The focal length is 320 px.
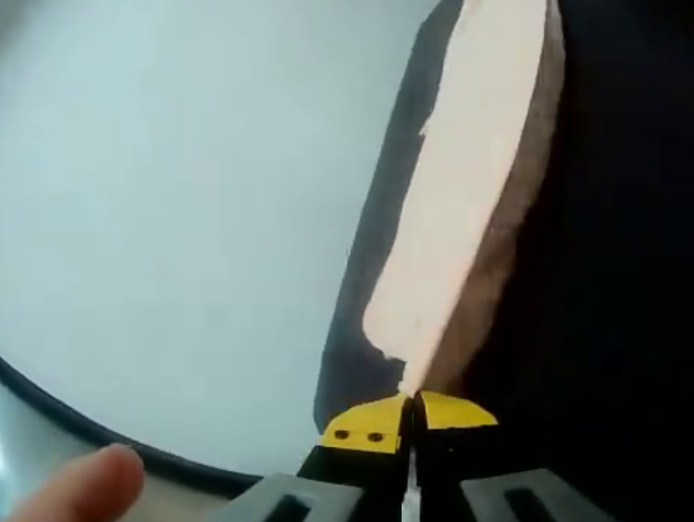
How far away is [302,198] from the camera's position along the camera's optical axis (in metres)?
0.69

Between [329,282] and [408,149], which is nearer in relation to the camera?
[408,149]

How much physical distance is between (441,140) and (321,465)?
0.38m

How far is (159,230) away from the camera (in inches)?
23.34

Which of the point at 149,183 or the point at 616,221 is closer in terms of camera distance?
the point at 616,221

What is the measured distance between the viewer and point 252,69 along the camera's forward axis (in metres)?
0.67

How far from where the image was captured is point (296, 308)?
2.169ft

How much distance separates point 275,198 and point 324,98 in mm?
285

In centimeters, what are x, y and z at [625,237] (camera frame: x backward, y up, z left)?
(-12.2, 1.3, -14.8)

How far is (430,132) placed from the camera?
408mm

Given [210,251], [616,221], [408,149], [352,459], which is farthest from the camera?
[210,251]

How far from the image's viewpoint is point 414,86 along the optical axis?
630mm

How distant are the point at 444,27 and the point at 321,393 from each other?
0.85m

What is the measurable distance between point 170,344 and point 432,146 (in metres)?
0.61

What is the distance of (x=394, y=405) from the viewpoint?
10.0cm

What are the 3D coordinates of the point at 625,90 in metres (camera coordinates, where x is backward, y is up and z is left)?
(-0.125, 0.116, -0.178)

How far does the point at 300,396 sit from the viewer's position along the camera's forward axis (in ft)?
2.10

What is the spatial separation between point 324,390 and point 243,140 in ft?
1.83

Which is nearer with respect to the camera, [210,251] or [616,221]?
[616,221]

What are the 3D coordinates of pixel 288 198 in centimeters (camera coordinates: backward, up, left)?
(-67.6, 13.4, 13.0)

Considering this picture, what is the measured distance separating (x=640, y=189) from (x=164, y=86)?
0.88m

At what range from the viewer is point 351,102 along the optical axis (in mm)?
732

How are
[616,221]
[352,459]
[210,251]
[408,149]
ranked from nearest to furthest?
[352,459] → [616,221] → [408,149] → [210,251]
